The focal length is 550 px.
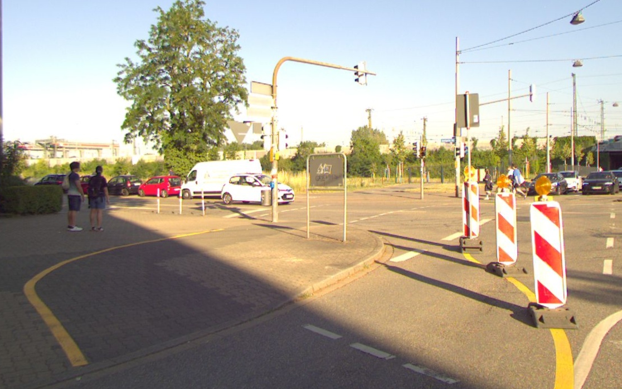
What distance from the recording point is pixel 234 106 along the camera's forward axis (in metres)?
50.0

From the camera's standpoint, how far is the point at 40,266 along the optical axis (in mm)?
8503

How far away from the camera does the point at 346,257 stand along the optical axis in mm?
9024

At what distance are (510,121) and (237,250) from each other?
4678 cm

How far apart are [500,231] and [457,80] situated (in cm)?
3244

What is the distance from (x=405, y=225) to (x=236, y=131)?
6.08m

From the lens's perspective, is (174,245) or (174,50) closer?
(174,245)

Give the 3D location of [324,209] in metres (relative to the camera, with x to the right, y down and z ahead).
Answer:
(0.50, 0.55, 21.45)

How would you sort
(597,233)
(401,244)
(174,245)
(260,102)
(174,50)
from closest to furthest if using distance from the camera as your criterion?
(174,245)
(401,244)
(597,233)
(260,102)
(174,50)

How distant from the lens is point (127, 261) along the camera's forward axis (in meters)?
8.81

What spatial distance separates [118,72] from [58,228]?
3361 centimetres

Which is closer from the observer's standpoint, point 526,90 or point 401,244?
point 401,244

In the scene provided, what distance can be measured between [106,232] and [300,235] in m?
4.66

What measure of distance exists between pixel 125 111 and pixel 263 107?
29877mm

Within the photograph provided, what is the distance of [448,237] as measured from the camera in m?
12.5

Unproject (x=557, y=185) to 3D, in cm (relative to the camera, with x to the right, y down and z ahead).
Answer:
(1531, -57, 3481)

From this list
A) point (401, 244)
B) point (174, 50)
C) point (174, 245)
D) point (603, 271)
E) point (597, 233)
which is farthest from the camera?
point (174, 50)

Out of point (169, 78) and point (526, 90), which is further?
point (169, 78)

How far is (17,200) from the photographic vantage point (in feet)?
62.5

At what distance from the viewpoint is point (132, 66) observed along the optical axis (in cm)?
4721

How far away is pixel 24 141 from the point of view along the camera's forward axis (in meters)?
20.2

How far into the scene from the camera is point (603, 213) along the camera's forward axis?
16.5m

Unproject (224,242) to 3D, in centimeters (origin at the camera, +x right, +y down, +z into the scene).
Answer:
(-173, 93, 1111)
